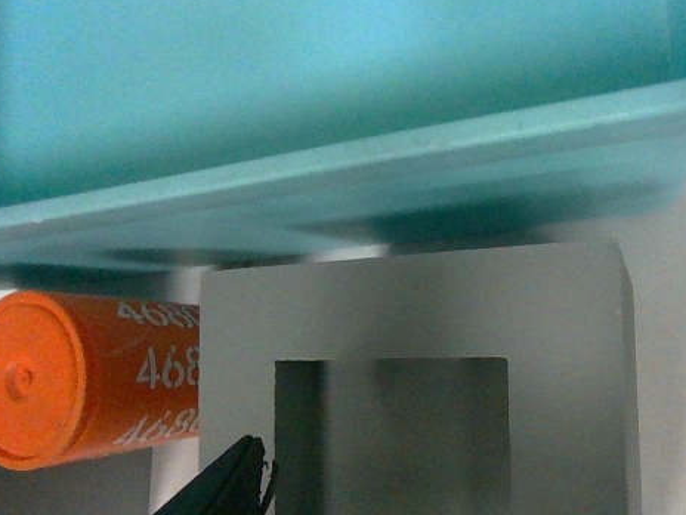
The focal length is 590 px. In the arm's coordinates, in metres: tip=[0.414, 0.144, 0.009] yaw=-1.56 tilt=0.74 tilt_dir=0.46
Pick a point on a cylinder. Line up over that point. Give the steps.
Cylinder: pixel (77, 378)
Spot straight below the gripper: (492, 437)
Error right in the image: about -0.106 m
Error up in the image: about 0.009 m
Image right, in the arm's axes = (cos(yaw), sin(yaw)) = (cos(-1.56), sin(-1.56)) = (0.011, -1.000)
Image up, in the arm's axes = (-sin(yaw), cos(yaw)) = (1.000, 0.011)
Move = error right * image right + error up * image up = -0.106 * (0.011, -1.000) + 0.009 * (1.000, 0.011) = (0.008, 0.106) m
Target = tip + move = (0.414, 0.144) + (0.008, 0.106) = (0.422, 0.250) m
Distance to move = sqrt(0.008^2 + 0.106^2) = 0.106 m
Lined up already (within 0.02 m)? 0.106 >= 0.02, so no
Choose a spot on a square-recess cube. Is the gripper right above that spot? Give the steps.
Square-recess cube: pixel (578, 389)
Spot straight below the gripper: (492, 437)
Error right in the image: about 0.016 m
Error up in the image: about 0.009 m
Image right, in the arm's axes = (cos(yaw), sin(yaw)) = (cos(-1.56), sin(-1.56)) = (0.011, -1.000)
Image up, in the arm's axes = (-sin(yaw), cos(yaw)) = (1.000, 0.011)
Move = error right * image right + error up * image up = 0.016 * (0.011, -1.000) + 0.009 * (1.000, 0.011) = (0.009, -0.016) m
Target = tip + move = (0.414, 0.144) + (0.009, -0.016) = (0.423, 0.128) m
Distance to move = sqrt(0.009^2 + (-0.016)^2) = 0.018 m
Lined up (within 0.02 m)? 0.018 < 0.02, so yes
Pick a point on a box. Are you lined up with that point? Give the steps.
Box: pixel (402, 156)
Spot straight below the gripper: (492, 437)
Error right in the image: about -0.009 m
Error up in the image: about 0.046 m
Image right, in the arm's axes = (cos(yaw), sin(yaw)) = (cos(-1.56), sin(-1.56)) = (0.011, -1.000)
Image up, in the arm's axes = (-sin(yaw), cos(yaw)) = (1.000, 0.011)
Move = error right * image right + error up * image up = -0.009 * (0.011, -1.000) + 0.046 * (1.000, 0.011) = (0.046, 0.010) m
Target = tip + move = (0.414, 0.144) + (0.046, 0.010) = (0.460, 0.154) m
Distance to move = sqrt(0.046^2 + 0.010^2) = 0.047 m
Lined up (within 0.02 m)? 0.047 >= 0.02, so no
